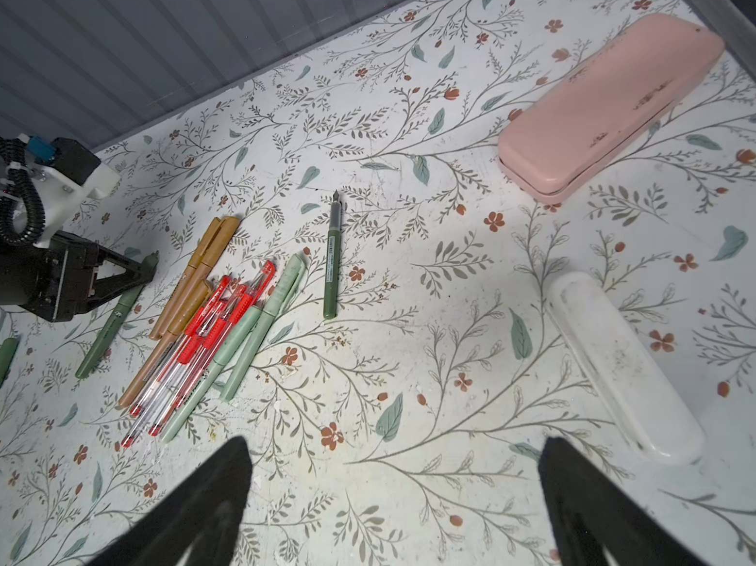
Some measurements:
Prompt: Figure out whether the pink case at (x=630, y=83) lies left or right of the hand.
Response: Right!

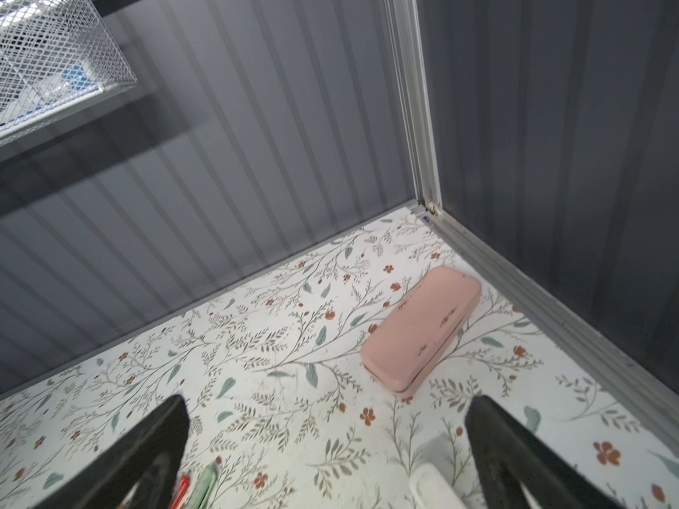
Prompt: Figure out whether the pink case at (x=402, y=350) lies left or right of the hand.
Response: Right!

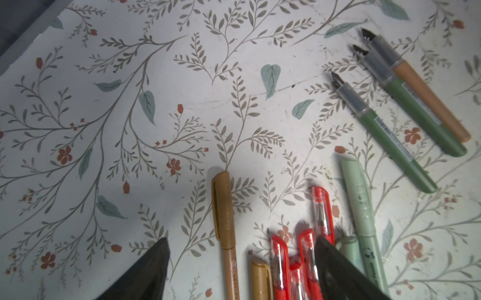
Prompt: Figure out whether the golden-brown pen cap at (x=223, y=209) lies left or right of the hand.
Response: Left!

